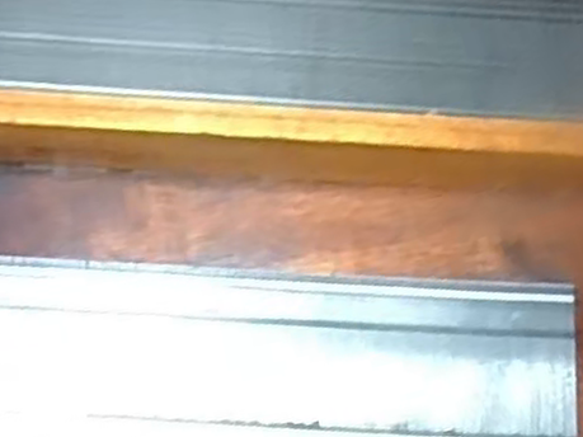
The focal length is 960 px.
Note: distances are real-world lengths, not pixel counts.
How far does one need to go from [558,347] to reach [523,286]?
22 mm

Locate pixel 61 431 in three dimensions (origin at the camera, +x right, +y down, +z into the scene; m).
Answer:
(-0.066, 0.062, 0.286)

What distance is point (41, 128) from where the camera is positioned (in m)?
0.306

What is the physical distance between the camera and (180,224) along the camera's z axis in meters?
0.320

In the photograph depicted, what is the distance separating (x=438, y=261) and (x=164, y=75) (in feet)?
0.458

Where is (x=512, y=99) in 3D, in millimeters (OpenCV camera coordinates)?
(87, -47, 369)

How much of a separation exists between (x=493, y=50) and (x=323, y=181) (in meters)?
0.106

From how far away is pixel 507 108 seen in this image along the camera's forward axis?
0.368 m

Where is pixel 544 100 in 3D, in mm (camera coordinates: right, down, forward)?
(99, -46, 368)

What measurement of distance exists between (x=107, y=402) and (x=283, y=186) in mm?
91

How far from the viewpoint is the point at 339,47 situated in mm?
386

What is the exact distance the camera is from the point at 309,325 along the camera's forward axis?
30.2 cm

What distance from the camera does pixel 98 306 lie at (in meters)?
0.307

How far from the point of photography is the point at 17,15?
0.394 meters

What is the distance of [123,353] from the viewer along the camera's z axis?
298 mm

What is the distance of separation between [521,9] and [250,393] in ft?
0.666

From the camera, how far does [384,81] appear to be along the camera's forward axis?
1.237ft
